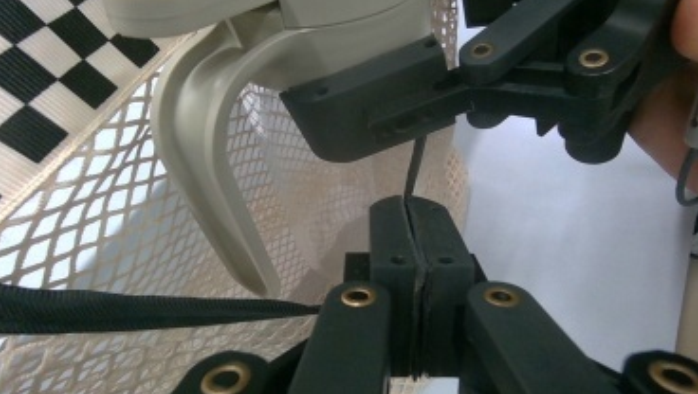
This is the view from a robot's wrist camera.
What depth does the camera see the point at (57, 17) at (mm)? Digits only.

93

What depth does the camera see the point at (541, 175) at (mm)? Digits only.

301

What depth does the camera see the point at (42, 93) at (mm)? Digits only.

89

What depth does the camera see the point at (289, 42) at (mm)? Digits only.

91

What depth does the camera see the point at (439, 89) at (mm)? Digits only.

93

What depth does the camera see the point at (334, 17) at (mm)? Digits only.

88

